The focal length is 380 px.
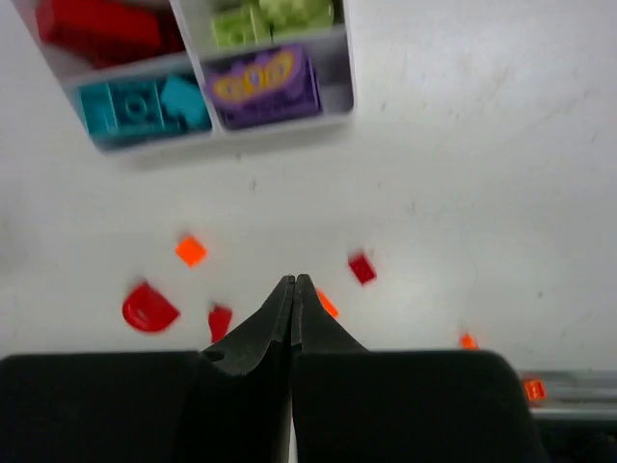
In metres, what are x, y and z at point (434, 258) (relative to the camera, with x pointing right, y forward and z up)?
(0.107, 0.329, -0.021)

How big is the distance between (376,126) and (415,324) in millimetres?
177

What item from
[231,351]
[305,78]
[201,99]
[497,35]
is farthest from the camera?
[497,35]

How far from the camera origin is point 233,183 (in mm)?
337

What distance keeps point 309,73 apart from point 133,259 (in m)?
0.246

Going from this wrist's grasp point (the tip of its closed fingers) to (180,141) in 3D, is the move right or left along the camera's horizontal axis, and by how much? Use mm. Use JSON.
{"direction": "left", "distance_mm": 86}

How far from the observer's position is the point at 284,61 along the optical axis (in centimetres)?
21.7

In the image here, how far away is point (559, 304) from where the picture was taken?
0.324m

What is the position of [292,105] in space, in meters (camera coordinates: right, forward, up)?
(-0.012, 0.249, 0.084)

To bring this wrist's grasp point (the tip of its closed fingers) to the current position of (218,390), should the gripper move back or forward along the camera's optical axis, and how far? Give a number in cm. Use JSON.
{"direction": "back", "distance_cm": 10.7}

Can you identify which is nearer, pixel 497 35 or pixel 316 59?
pixel 316 59

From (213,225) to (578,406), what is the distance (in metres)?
0.380

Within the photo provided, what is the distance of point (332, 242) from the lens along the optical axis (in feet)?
1.107

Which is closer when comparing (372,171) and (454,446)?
(454,446)

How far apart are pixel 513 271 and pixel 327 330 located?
0.943 feet

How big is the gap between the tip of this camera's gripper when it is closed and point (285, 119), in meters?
0.143

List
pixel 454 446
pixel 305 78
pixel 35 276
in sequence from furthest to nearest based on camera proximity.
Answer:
1. pixel 35 276
2. pixel 305 78
3. pixel 454 446

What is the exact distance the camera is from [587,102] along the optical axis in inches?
11.33

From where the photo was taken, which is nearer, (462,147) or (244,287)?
(462,147)

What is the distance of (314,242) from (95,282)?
0.734ft

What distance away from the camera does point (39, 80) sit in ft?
1.108

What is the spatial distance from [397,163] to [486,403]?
11.78 inches

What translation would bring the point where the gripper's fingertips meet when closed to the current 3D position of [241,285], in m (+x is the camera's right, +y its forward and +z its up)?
(-0.059, 0.208, -0.029)

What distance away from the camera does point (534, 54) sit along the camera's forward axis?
28.5 cm

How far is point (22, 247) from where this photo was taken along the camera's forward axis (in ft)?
1.238

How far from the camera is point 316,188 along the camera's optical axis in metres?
0.329

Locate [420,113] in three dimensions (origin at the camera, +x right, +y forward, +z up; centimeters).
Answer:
(8.8, 30.5, 9.7)
